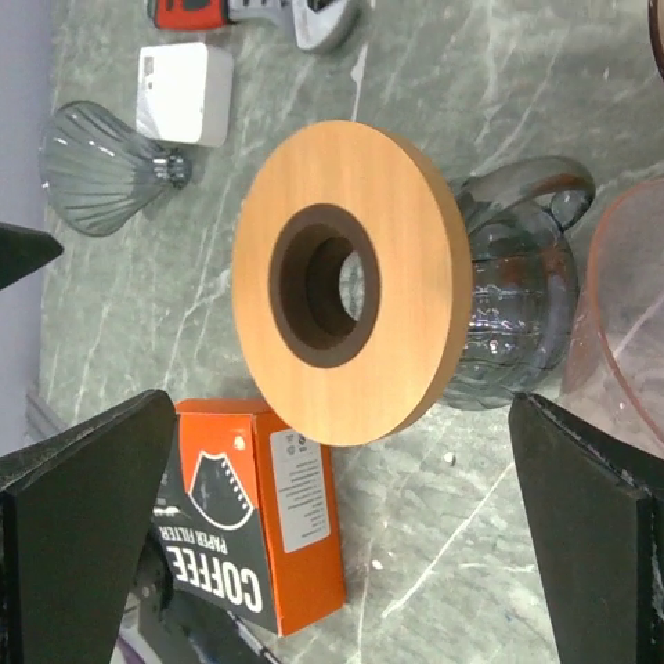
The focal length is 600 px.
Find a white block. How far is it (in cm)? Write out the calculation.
Pixel: (184, 69)
Edges: (181, 142), (187, 43)
Apparent span = √((187 - 181)² + (142 - 43)²) = 99 px
Physical span ≈ 7.0 cm
Depth = focal length × physical span / apparent span = 600 × 7.0 / 99 = 42.4 cm
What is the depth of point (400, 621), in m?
0.36
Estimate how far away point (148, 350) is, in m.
0.56
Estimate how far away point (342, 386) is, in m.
0.22
